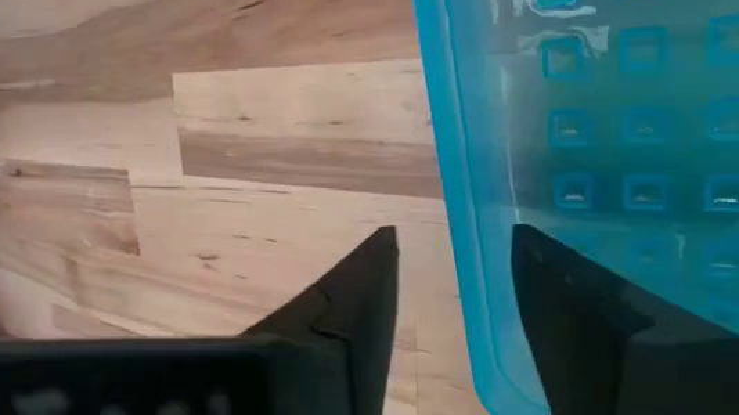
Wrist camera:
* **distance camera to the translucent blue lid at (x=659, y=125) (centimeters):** 11.1
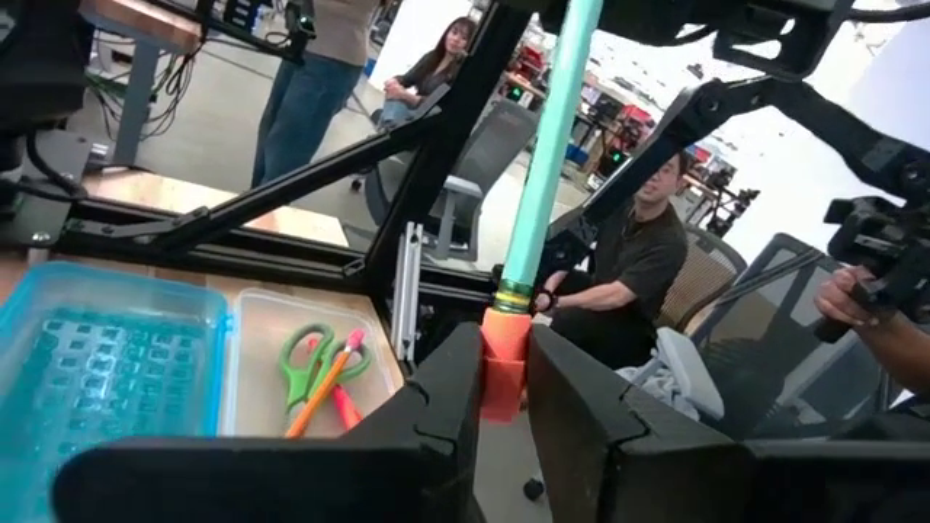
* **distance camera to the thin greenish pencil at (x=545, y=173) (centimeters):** 10.6
